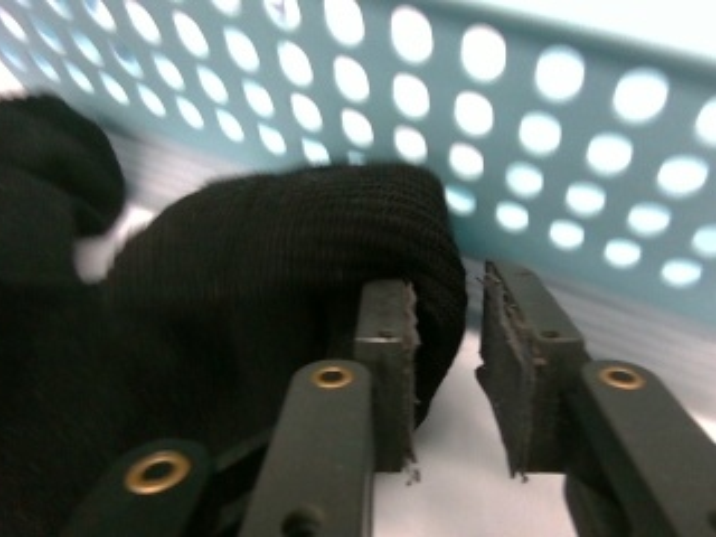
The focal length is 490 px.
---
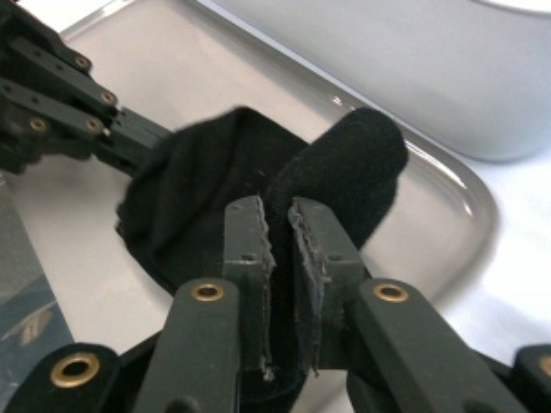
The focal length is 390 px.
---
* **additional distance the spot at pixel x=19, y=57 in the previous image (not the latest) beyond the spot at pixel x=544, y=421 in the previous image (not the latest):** 10.4 centimetres
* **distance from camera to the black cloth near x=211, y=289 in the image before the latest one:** 11.2 centimetres
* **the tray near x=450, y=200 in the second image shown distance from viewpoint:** 17.5 centimetres
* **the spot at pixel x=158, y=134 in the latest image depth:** 18.2 centimetres
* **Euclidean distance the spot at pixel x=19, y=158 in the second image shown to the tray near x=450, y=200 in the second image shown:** 18.1 centimetres
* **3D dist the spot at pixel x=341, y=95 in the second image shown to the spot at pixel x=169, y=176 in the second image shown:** 11.0 centimetres
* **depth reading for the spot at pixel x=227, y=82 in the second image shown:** 23.7 centimetres
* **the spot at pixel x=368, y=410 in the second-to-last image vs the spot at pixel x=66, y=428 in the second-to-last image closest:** the spot at pixel x=368, y=410 in the second-to-last image
